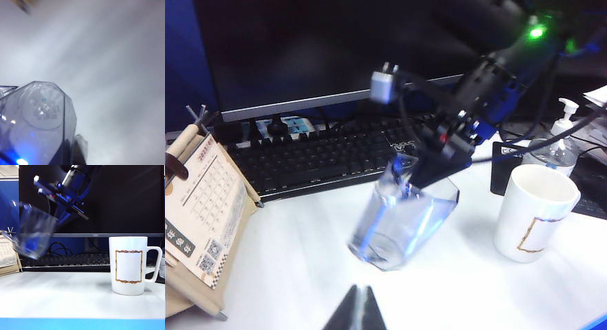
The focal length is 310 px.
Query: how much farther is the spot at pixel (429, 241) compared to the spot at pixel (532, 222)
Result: About 0.069 m.
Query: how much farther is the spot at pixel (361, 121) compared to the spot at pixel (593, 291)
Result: About 0.245 m.
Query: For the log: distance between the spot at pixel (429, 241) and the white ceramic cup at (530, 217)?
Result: About 0.147 m.
